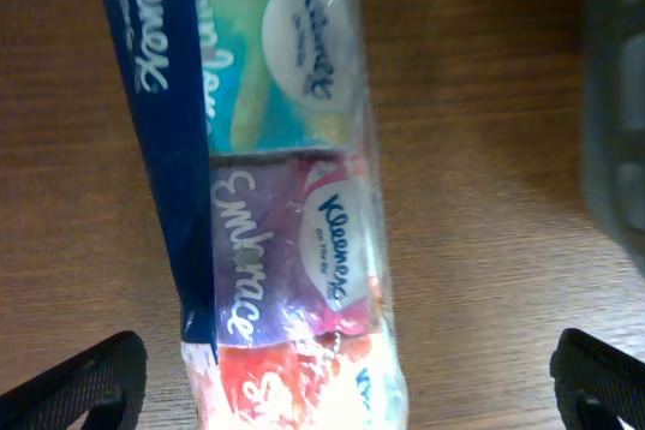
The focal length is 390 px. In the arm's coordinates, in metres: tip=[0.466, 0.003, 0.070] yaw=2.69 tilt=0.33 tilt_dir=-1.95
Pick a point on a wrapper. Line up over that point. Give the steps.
Wrapper: at (244, 65)
Spot straight below the gripper: (361, 319)
Gap right in the image ~ -0.031 m
Gap up in the image ~ 0.071 m
Image right, in the arm's axes = (cos(yaw), sin(yaw)) = (cos(2.69), sin(2.69)) = (-0.900, 0.436)
Image up, in the arm's axes = (-sin(yaw), cos(yaw)) = (-0.436, -0.900)
Move = gap right * image right + gap up * image up = -0.031 * (-0.900, 0.436) + 0.071 * (-0.436, -0.900) = (-0.003, -0.077) m
New position = tip + move = (0.466, 0.003) + (-0.003, -0.077) = (0.463, -0.074) m
Length of the move = sqrt((-0.003)**2 + (-0.077)**2) = 0.077 m
Lined up before moving (within 0.02 m)? 0.077 >= 0.02, so no
